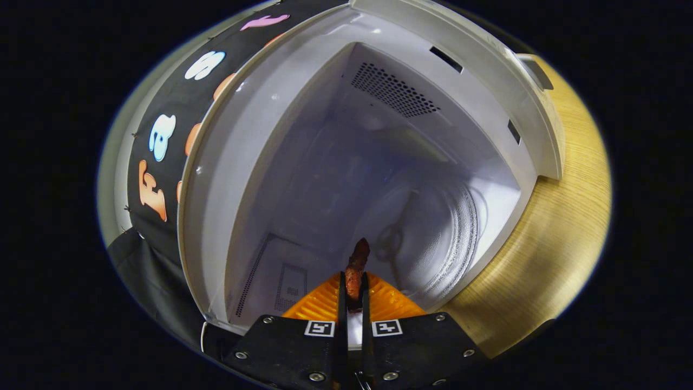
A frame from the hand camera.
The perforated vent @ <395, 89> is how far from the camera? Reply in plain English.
The distance between the lens and the perforated vent @ <395, 89> is 3.6 in.

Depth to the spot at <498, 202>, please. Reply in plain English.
From the viewpoint of this photo, the spot at <498, 202> is 4.9 in away.

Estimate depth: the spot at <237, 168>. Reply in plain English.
The range from the camera to the spot at <237, 168> is 2.4 in.

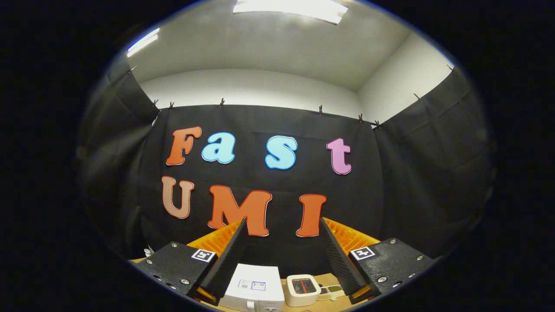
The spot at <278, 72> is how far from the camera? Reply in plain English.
The distance between the lens and the spot at <278, 72> is 96.9 in.

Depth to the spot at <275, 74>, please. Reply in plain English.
From the viewpoint of this photo, the spot at <275, 74> is 95.2 in away.

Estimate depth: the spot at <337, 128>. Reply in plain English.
The range from the camera to the spot at <337, 128> is 36.1 in.

